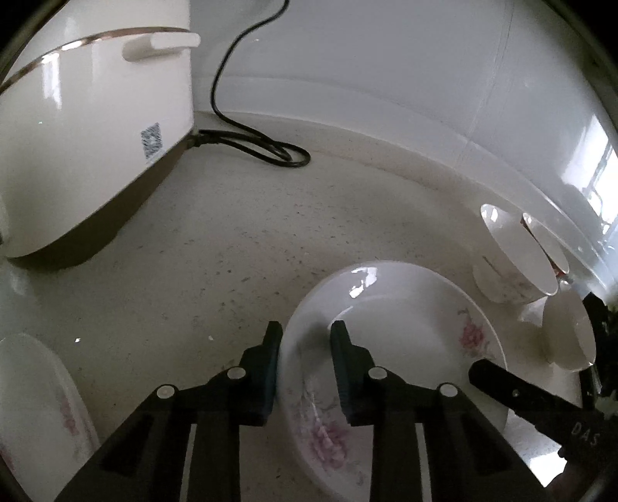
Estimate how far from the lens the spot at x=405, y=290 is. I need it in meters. That's 0.151 meters.
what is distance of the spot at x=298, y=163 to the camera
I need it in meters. Approximately 0.259 meters.
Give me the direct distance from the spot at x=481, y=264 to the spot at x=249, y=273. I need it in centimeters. Best guess: 18.5 centimeters.
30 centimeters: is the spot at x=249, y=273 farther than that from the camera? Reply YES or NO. NO.
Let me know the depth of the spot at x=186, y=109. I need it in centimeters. Somewhere near 17.9 centimeters.
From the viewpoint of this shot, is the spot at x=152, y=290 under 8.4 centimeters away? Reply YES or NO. NO.
